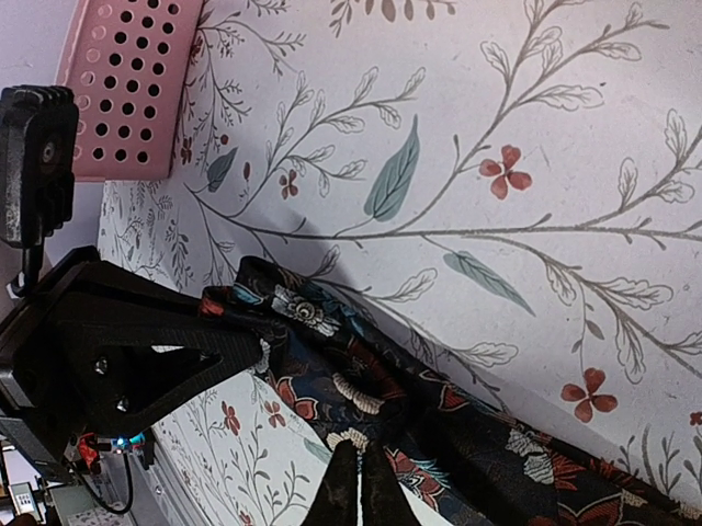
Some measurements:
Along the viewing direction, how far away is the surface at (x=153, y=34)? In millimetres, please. Depth: 187 millimetres.
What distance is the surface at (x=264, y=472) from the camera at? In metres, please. Somewhere near 0.172 metres.
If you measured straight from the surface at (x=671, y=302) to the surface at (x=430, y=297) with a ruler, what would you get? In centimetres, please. It's about 6.7 centimetres.
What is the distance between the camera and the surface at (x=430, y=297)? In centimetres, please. That's 10.8 centimetres.
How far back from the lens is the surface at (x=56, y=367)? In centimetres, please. It's roughly 10.3 centimetres from the lens.
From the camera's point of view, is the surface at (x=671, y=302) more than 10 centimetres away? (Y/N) N
